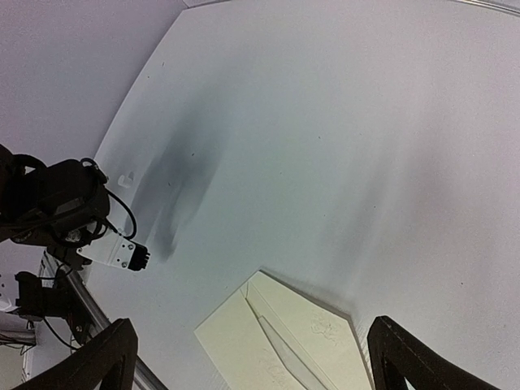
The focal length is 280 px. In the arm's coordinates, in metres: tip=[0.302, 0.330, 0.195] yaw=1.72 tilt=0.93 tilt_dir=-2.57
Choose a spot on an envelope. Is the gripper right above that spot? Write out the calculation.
Envelope: at (268, 339)
Where the gripper would land: (349, 305)
Gap right in the image ≈ -0.092 m
Gap up in the image ≈ -0.036 m
Image right, in the arm's axes = (cos(yaw), sin(yaw)) = (cos(1.72), sin(1.72)) = (-0.149, 0.989)
Image up, in the arm's axes = (-sin(yaw), cos(yaw)) = (-0.989, -0.149)
Move = gap right × image right + gap up × image up = -0.092 × (-0.149, 0.989) + (-0.036) × (-0.989, -0.149) = (0.049, -0.086) m
Goal = tip + move = (0.302, 0.330) + (0.049, -0.086) = (0.351, 0.244) m
Distance to move = √(0.049² + (-0.086)²) = 0.099 m
Lined up (within 0.02 m)? 0.099 ≥ 0.02, so no
